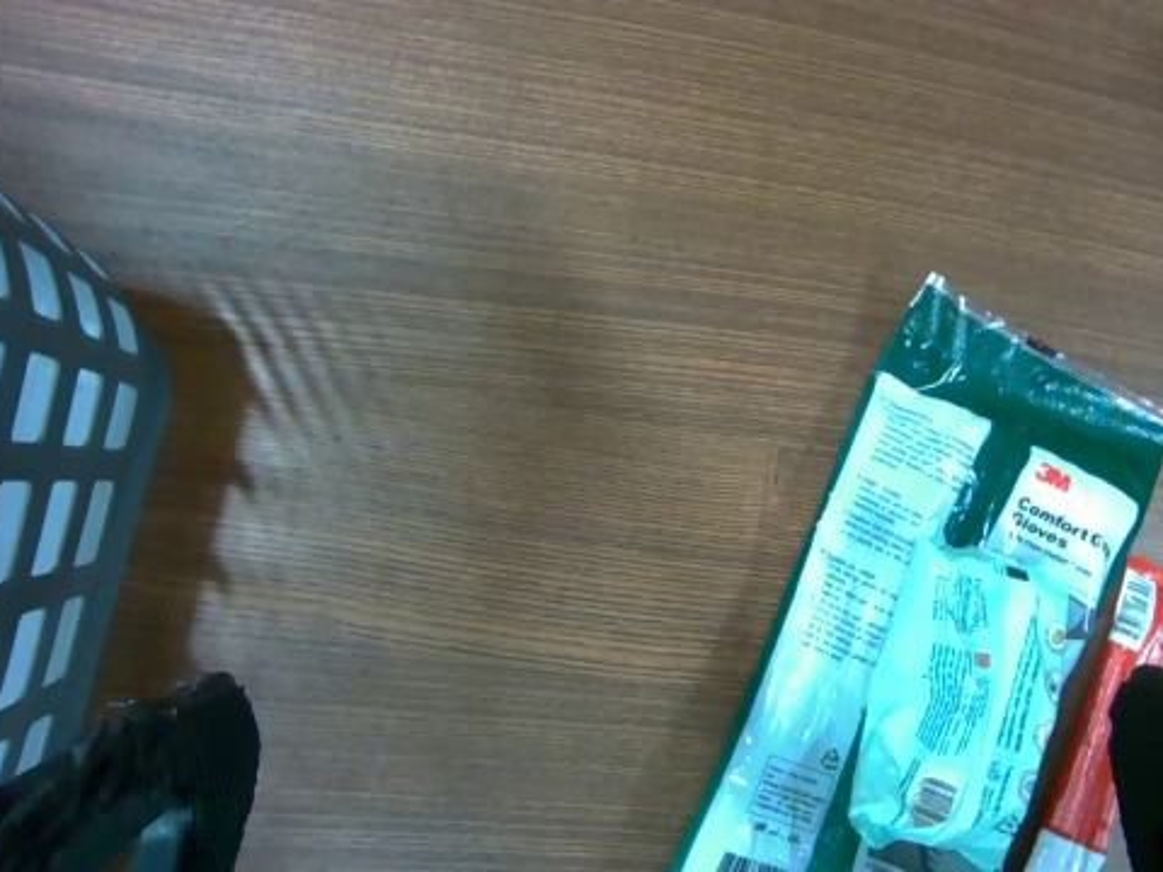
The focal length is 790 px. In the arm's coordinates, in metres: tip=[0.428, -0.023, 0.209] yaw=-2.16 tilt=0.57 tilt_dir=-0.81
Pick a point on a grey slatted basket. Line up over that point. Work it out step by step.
Grey slatted basket: pixel (47, 371)
Spot straight below the gripper: (618, 578)
Gap right in the picture: about -0.155 m
Gap up in the picture: about 0.060 m
Picture right, in the arm's axes = (cos(yaw), sin(yaw)) = (cos(-2.16), sin(-2.16)) = (-0.556, -0.831)
Picture up, in the arm's axes = (-sin(yaw), cos(yaw)) = (0.831, -0.556)
Move = gap right * picture right + gap up * picture up = -0.155 * (-0.556, -0.831) + 0.060 * (0.831, -0.556) = (0.136, 0.095) m
Goal = tip + move = (0.428, -0.023) + (0.136, 0.095) = (0.564, 0.072) m
Distance to move = sqrt(0.136^2 + 0.095^2) = 0.166 m
Lined up to begin with (within 0.02 m)? 0.166 >= 0.02, so no
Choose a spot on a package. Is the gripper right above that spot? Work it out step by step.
Package: pixel (999, 434)
Spot straight below the gripper: (618, 578)
Gap right in the picture: about 0.156 m
Gap up in the picture: about 0.061 m
Picture right, in the arm's axes = (cos(yaw), sin(yaw)) = (cos(-2.16), sin(-2.16)) = (-0.556, -0.831)
Picture up, in the arm's axes = (-sin(yaw), cos(yaw)) = (0.831, -0.556)
Move = gap right * picture right + gap up * picture up = 0.156 * (-0.556, -0.831) + 0.061 * (0.831, -0.556) = (-0.036, -0.164) m
Goal = tip + move = (0.428, -0.023) + (-0.036, -0.164) = (0.392, -0.187) m
Distance to move = sqrt((-0.036)^2 + (-0.164)^2) = 0.168 m
Lined up (within 0.02 m)? 0.168 >= 0.02, so no
